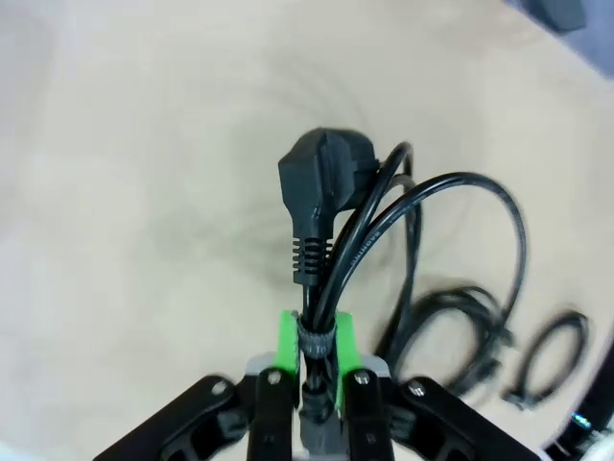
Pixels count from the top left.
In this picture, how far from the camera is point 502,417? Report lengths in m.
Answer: about 0.402 m
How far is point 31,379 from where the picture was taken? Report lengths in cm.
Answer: about 25.6 cm
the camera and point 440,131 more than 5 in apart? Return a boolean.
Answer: true
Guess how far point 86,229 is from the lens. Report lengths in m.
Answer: about 0.232 m
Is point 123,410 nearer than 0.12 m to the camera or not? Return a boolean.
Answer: false
